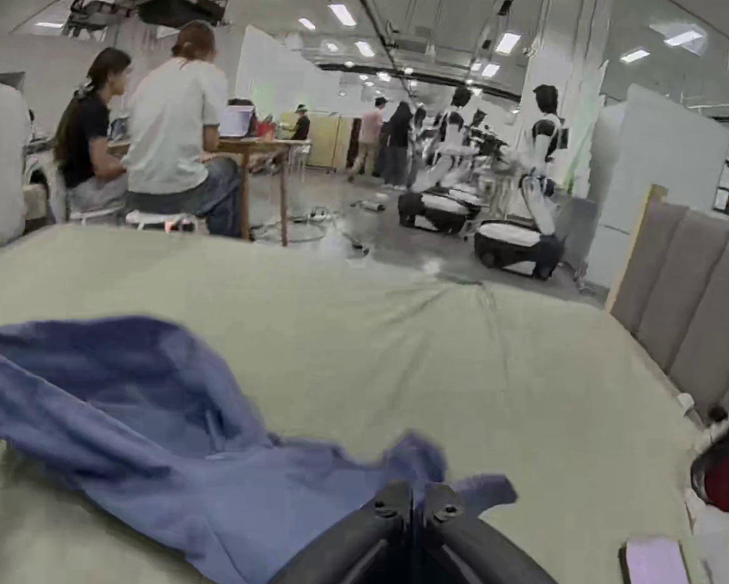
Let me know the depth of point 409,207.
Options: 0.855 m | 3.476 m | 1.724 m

3.476 m

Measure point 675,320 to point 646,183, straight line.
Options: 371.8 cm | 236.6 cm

236.6 cm

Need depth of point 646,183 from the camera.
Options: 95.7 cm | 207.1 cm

207.1 cm

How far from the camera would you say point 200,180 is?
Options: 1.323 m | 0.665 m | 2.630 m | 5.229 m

1.323 m

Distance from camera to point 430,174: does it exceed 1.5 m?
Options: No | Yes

Yes

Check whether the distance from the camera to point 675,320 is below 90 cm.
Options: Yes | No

Yes

